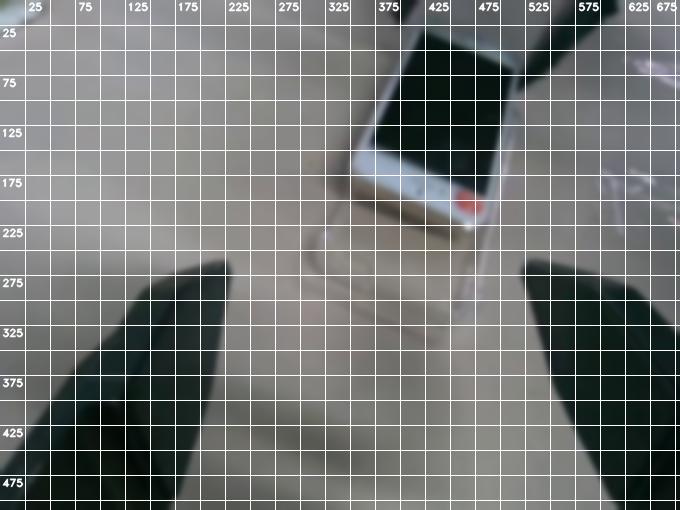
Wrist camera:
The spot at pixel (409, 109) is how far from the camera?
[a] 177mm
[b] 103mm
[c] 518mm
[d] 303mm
a
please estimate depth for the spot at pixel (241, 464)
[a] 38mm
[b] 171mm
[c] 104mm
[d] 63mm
c
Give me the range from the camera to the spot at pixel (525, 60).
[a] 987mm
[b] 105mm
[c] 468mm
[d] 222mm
d
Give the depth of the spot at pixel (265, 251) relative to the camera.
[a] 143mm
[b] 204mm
a
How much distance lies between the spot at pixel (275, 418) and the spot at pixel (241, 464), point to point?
14mm
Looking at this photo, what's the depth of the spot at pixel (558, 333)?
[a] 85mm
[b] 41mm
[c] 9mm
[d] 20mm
a
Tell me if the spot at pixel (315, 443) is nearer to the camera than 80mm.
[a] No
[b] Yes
a
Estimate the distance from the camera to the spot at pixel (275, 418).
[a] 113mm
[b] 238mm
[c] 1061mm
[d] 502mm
a
